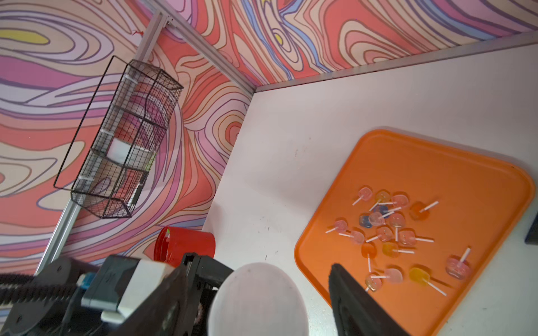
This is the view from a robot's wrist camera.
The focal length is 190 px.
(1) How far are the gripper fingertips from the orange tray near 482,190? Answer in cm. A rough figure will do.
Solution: 35 centimetres
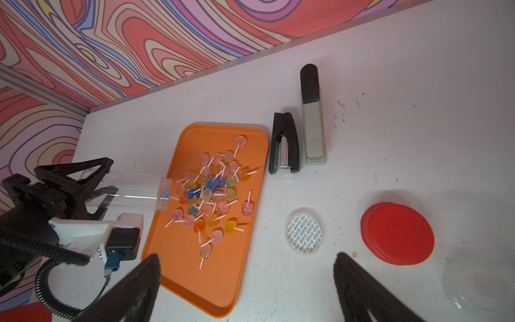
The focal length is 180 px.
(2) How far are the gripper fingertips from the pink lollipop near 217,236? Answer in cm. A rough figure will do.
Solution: 25 centimetres
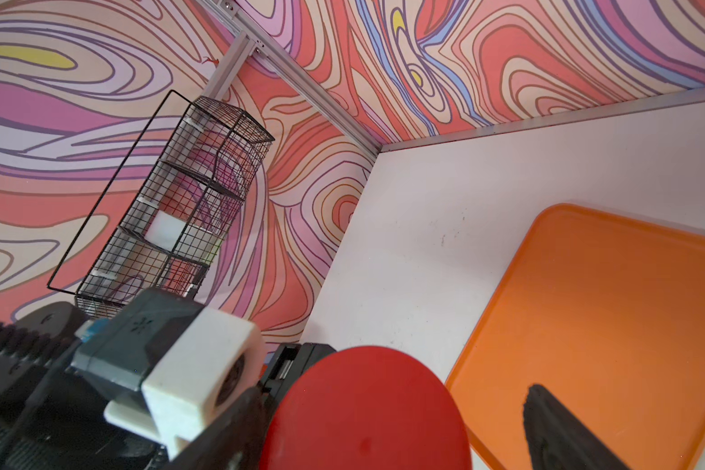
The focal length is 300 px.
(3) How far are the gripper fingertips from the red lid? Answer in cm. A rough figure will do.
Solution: 2 centimetres
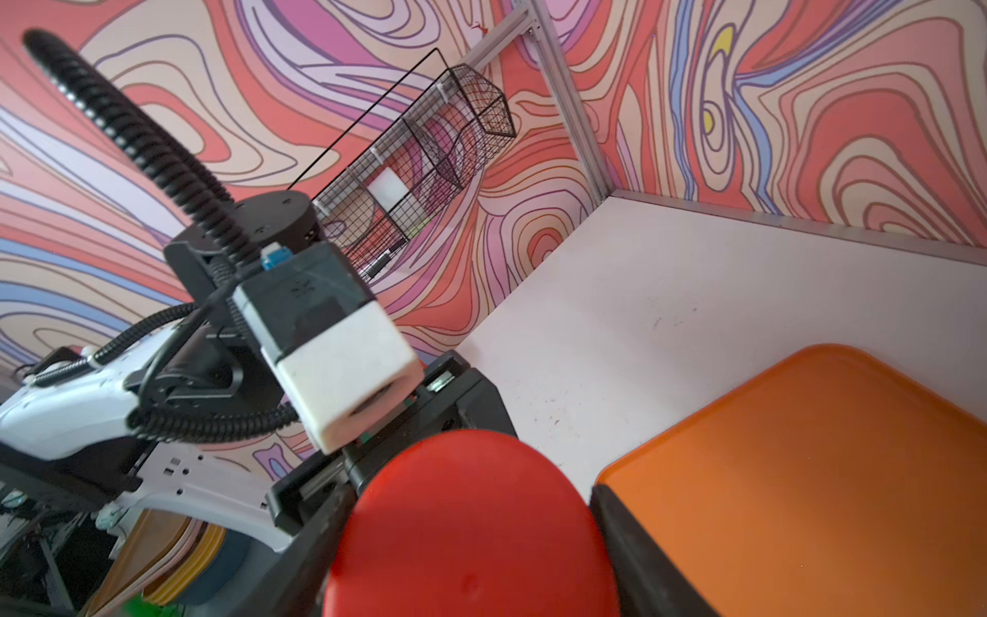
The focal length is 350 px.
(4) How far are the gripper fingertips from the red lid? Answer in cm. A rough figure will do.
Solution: 2 centimetres
